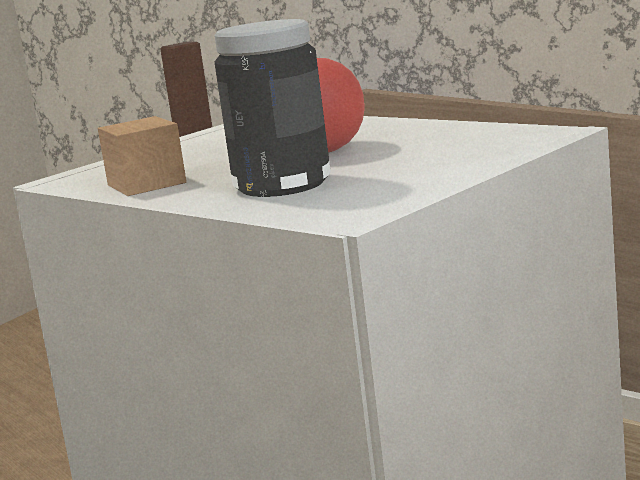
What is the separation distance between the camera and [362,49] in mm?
4081

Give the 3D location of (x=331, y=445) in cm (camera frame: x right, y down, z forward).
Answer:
(0.7, 13.1, 74.5)

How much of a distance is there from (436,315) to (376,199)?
8.5cm

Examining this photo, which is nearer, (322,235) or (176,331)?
(322,235)

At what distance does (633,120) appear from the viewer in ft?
4.273

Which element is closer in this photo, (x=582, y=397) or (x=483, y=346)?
(x=483, y=346)

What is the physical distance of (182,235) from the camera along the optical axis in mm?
788

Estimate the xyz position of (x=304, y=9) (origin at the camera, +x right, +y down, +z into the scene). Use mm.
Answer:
(-55, -824, 4161)

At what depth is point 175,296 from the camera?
32.05 inches

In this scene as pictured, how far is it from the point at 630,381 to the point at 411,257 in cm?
78.1

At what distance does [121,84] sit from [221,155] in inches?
154.12

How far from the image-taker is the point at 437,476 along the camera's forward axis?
2.508ft

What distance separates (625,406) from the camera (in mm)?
1224

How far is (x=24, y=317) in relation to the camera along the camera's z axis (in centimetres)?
504.7

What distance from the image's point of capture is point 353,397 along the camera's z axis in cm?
71.7

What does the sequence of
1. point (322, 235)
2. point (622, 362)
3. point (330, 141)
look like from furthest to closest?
point (622, 362)
point (330, 141)
point (322, 235)

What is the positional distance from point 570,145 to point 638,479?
530mm
